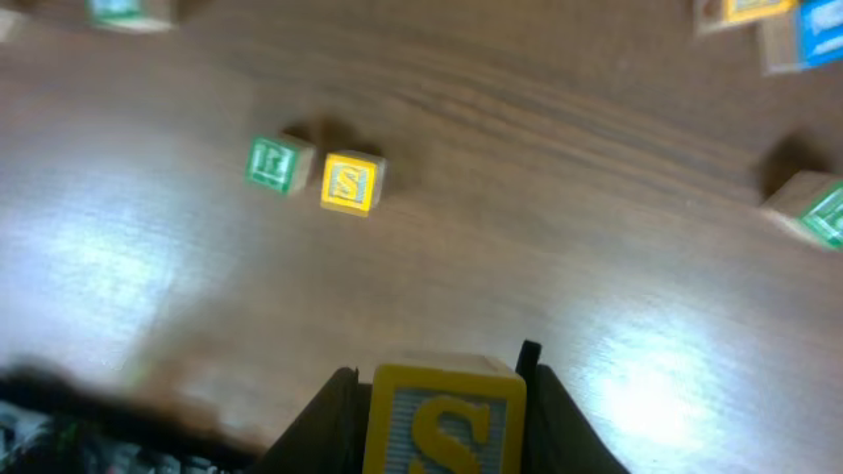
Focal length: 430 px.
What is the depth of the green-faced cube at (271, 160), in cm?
26.8
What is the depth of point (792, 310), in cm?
28.2
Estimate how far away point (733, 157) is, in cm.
25.9
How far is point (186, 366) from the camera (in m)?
0.359
